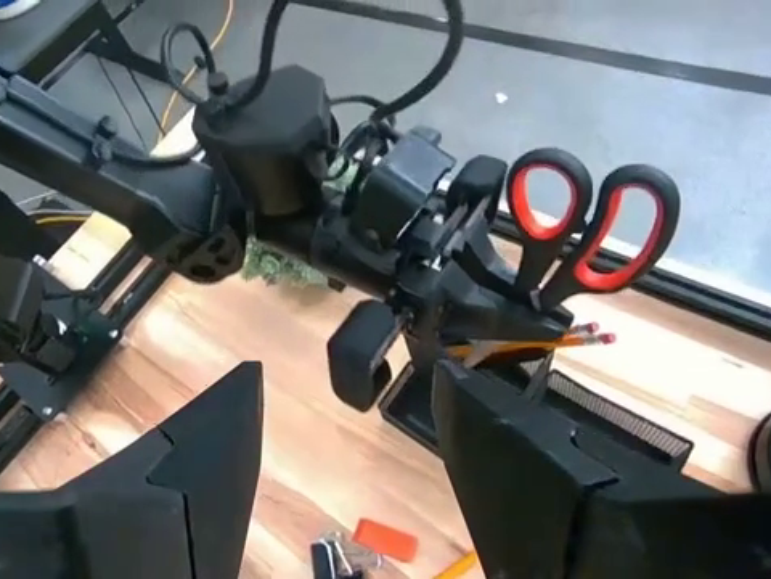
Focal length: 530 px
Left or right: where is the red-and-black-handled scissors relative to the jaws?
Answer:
Right.
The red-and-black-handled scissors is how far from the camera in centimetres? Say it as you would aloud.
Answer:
Twenty-nine centimetres.
